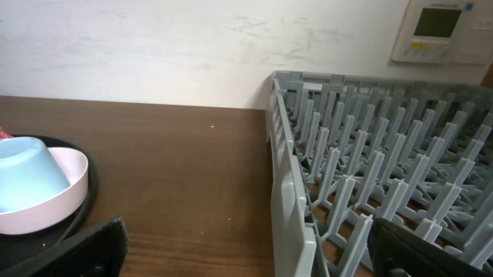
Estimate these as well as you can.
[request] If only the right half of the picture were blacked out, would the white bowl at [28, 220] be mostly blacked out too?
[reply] No
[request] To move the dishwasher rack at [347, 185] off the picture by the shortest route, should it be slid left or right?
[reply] Right
